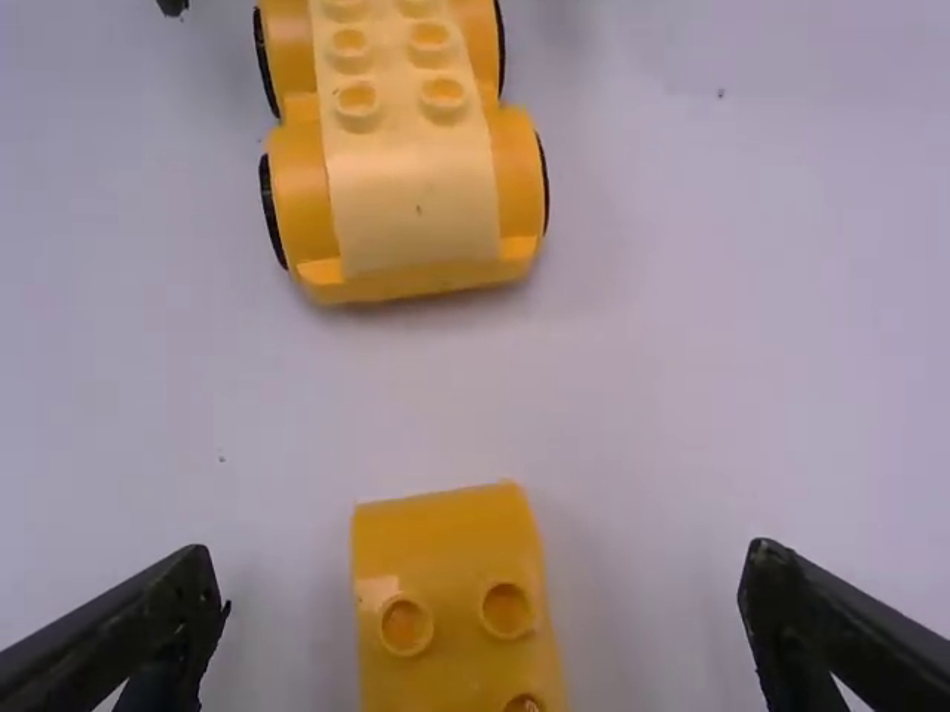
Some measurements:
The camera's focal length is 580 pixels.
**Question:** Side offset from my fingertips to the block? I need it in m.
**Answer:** left 0.005 m

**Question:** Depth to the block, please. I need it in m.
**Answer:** 0.094 m

